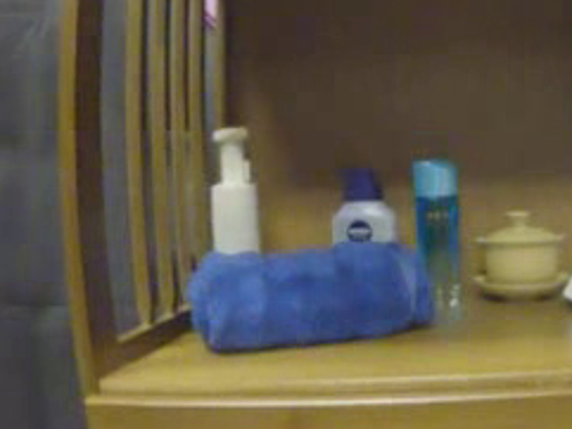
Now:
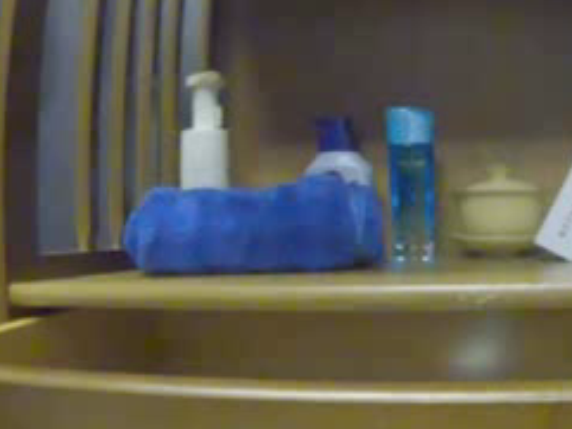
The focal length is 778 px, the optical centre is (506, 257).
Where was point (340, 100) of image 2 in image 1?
[354, 143]
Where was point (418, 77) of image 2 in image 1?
[425, 115]
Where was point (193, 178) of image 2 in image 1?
[227, 237]
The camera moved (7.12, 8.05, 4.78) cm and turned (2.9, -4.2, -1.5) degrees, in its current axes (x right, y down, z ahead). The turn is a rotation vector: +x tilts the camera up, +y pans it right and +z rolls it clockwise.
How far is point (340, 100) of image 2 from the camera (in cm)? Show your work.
In image 1: (354, 143)
Lens distortion: too large to triangulate
Depth ≈ 73.6 cm
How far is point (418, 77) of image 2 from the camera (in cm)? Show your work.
In image 1: (425, 115)
Lens distortion: too large to triangulate
Depth ≈ 73.7 cm
